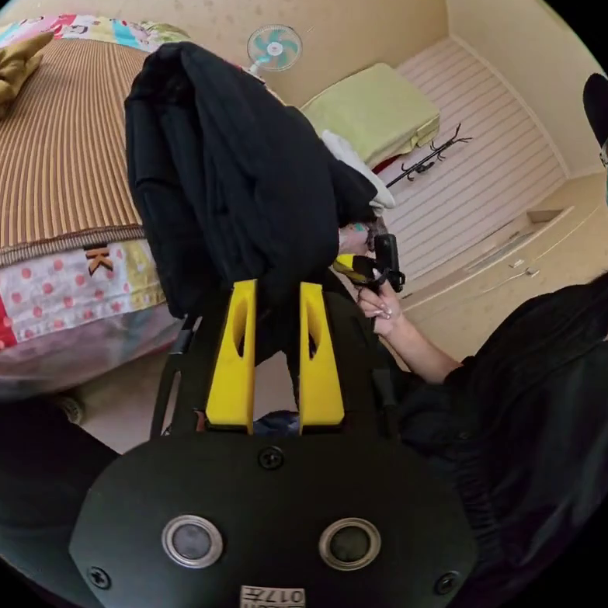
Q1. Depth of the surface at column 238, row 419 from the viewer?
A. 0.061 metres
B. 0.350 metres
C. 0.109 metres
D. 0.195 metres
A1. A.

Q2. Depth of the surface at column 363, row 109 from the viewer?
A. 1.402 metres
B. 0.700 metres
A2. A.

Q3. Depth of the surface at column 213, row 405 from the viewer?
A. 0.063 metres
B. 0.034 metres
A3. A.

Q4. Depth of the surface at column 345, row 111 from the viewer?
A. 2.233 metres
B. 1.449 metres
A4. B.

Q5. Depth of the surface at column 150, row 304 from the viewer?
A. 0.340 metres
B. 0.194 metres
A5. B.

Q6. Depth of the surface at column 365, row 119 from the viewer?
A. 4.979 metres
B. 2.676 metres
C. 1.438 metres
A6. C.

